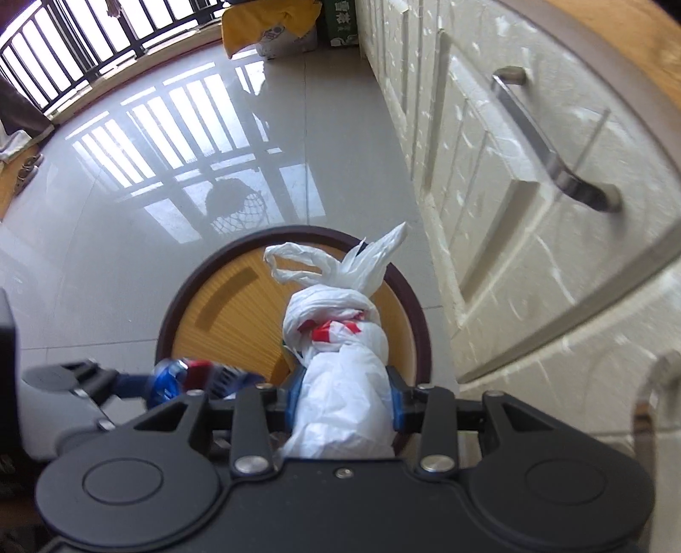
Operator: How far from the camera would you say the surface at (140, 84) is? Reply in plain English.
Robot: The surface at (140, 84) sits about 44.0 inches away.
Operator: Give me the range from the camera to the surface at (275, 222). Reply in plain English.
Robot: That's 24.8 inches.
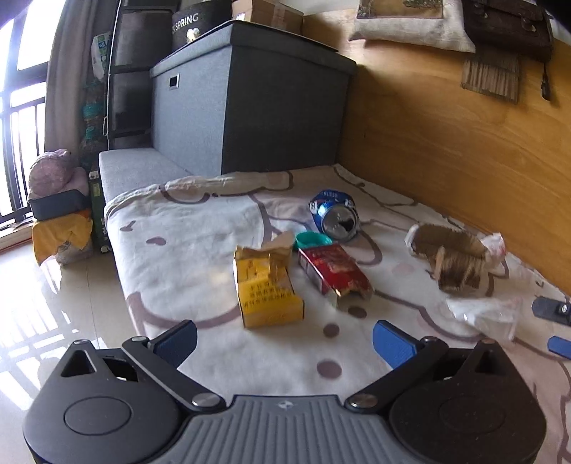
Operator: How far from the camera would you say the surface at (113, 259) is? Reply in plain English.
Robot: The surface at (113, 259) sits about 45.6 inches away.
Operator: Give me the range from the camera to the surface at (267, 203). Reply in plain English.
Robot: That's 18.6 inches.
